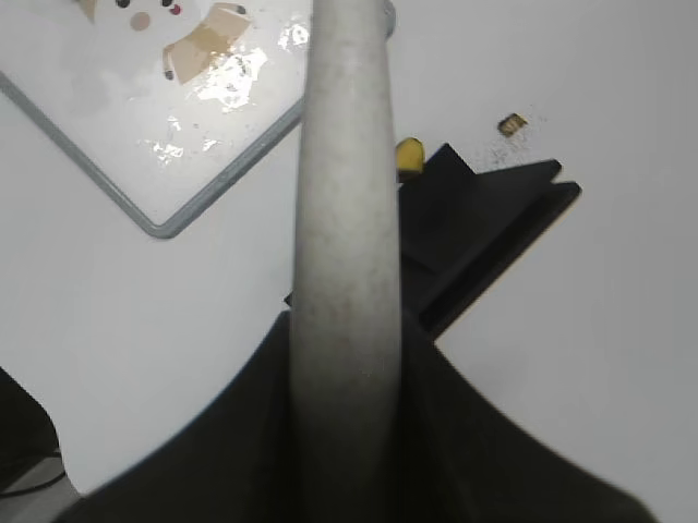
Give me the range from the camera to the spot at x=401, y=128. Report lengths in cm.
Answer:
about 37.1 centimetres
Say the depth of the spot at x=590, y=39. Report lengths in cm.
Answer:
about 38.2 centimetres
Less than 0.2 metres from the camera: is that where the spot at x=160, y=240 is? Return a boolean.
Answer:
false
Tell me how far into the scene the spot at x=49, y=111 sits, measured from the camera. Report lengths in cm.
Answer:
about 34.0 centimetres
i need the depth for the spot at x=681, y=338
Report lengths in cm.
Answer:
about 40.6 centimetres
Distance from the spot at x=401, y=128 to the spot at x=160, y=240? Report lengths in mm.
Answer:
about 180 millimetres
